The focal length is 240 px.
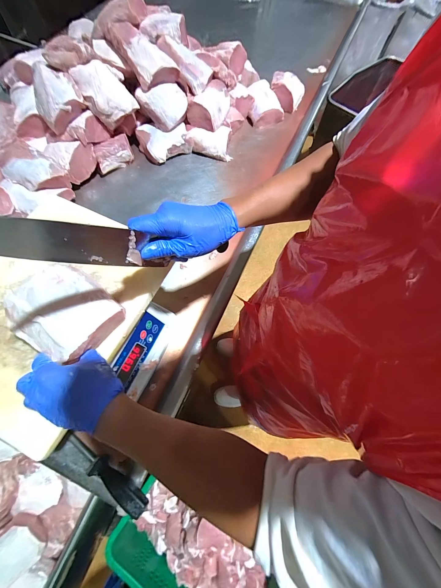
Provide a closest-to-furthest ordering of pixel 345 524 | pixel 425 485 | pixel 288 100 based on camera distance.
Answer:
pixel 425 485, pixel 345 524, pixel 288 100

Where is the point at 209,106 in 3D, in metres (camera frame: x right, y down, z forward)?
(-0.035, -0.591, 0.751)

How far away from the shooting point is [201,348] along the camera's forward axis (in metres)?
0.542

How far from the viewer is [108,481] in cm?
42.2

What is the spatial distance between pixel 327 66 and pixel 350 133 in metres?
1.143

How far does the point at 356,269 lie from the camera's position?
6.84 inches

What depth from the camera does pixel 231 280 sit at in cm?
61.5

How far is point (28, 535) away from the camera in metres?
0.538

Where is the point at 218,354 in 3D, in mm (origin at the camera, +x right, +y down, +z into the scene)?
(-11, 350, 1373)

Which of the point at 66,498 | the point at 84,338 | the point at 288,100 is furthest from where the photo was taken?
the point at 288,100

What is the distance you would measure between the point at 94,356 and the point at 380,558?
343 millimetres

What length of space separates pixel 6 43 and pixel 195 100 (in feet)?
5.487

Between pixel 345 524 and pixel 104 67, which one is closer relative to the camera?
pixel 345 524

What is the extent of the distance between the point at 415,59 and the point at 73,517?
0.973 meters

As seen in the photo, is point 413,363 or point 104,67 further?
point 104,67

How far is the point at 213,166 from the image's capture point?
0.797m

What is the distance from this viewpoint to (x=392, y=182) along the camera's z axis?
0.166m

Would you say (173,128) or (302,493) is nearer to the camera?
(302,493)

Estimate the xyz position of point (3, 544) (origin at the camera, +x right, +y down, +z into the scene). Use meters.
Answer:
(-0.471, 0.546, 0.518)

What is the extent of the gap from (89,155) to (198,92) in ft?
1.279

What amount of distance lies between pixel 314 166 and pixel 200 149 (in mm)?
575

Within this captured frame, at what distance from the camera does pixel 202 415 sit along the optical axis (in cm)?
154.6

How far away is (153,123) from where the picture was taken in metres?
0.781
